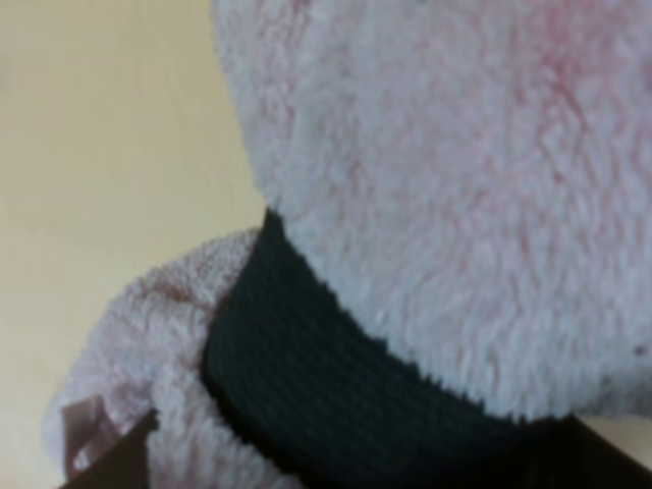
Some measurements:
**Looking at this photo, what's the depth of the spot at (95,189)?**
21.1 centimeters from the camera.

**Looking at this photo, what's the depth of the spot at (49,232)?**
21.8 centimeters from the camera.

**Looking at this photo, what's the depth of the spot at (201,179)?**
20.4 centimeters from the camera.

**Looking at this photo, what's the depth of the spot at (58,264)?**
22.0 centimeters from the camera.

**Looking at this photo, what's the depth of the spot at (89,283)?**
22.1 centimeters from the camera.

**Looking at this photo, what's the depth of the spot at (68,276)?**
22.1 centimeters from the camera.

